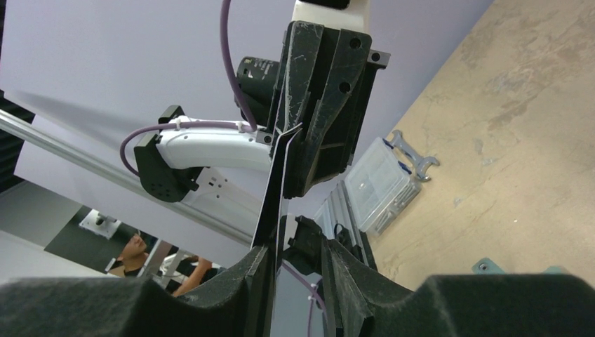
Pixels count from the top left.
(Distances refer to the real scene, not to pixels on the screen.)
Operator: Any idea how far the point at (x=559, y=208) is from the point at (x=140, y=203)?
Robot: 1.107 meters
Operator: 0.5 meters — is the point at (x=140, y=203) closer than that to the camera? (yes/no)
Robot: No
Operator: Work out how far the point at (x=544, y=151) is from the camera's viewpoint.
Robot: 0.364 meters
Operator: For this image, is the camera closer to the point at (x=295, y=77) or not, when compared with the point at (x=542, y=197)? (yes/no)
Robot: Yes
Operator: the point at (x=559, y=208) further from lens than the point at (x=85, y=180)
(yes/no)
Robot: No
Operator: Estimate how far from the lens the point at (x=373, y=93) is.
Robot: 0.761 meters
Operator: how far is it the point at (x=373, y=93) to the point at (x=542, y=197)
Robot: 0.488 meters
